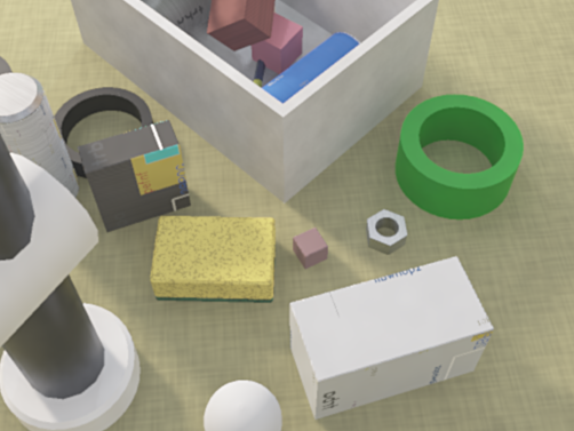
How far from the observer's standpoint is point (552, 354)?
62.8cm

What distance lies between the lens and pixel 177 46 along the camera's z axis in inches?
26.31

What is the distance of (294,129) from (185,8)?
234mm

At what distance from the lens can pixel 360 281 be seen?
2.185 feet

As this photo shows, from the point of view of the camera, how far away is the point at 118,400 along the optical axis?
579 mm

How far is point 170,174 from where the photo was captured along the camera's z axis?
2.173 feet

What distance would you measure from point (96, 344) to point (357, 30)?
419 mm

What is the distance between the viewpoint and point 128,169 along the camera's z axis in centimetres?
63.7

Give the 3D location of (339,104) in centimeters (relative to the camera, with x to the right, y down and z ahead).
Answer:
(4.5, -9.6, 67.3)

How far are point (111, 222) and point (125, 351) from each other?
0.14 metres

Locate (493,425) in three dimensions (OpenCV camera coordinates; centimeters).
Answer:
(15.7, 16.0, 59.7)

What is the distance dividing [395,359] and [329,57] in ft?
1.04

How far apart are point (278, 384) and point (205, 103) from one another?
25.8 cm

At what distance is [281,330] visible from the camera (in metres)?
0.64

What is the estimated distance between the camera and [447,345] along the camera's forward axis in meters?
0.56

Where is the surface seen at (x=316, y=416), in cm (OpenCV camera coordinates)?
(2.2, 15.3, 59.4)

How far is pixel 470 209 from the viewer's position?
27.07 inches
